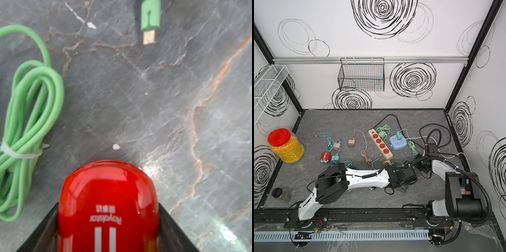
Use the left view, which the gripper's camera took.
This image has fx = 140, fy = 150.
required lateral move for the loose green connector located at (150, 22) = Right
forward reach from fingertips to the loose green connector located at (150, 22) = 45 mm
